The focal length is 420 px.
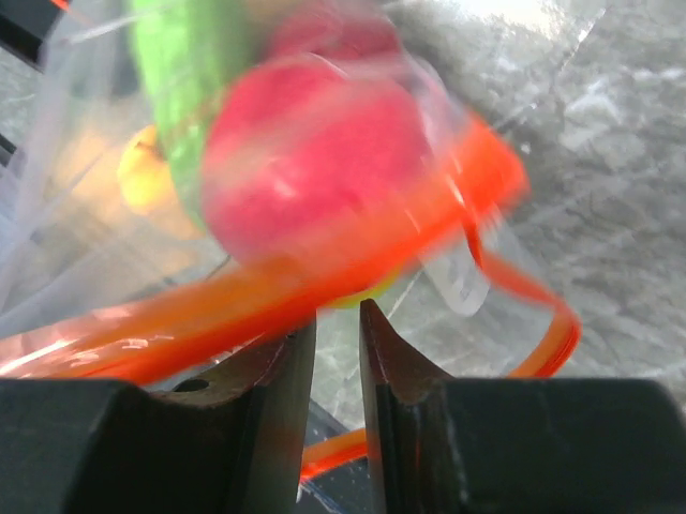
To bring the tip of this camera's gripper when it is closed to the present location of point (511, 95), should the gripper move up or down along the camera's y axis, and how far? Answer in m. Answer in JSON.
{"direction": "up", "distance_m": 0.099}

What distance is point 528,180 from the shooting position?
223 mm

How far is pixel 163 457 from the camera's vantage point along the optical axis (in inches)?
1.86

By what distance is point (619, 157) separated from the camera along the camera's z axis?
0.659ft

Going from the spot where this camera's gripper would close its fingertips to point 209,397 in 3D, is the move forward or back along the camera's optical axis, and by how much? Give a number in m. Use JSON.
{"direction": "back", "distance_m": 0.086}

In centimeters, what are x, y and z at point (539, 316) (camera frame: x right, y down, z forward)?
(10.9, 3.6, 24.4)

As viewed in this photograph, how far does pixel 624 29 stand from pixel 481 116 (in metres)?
0.070

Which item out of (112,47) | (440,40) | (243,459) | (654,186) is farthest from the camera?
(112,47)

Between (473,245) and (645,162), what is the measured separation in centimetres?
9.0

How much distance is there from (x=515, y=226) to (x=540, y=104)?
0.212ft

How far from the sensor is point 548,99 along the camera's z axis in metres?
0.206

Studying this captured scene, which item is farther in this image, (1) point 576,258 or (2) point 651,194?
(1) point 576,258

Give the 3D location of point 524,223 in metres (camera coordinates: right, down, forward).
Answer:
(0.095, -0.017, 0.231)

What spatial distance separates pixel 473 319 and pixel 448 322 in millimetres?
16

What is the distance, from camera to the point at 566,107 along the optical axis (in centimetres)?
20.4

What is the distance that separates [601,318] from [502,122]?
0.392 ft

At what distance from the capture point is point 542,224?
0.227m

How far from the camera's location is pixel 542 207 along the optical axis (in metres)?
0.224

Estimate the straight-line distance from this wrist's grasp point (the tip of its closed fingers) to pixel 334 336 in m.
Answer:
0.177

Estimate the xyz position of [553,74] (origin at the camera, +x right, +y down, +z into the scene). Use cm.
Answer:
(9.8, -8.7, 20.2)

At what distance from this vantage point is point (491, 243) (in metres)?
0.240

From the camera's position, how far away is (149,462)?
0.044 metres

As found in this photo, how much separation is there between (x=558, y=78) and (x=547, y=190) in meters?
0.054

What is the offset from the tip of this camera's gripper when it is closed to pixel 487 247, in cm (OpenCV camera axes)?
(8.3, -2.2, 9.1)

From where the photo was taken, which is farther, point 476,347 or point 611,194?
point 476,347

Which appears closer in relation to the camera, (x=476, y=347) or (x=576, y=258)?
(x=576, y=258)

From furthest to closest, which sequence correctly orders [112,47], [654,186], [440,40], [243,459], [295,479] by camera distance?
[112,47] → [440,40] → [654,186] → [295,479] → [243,459]
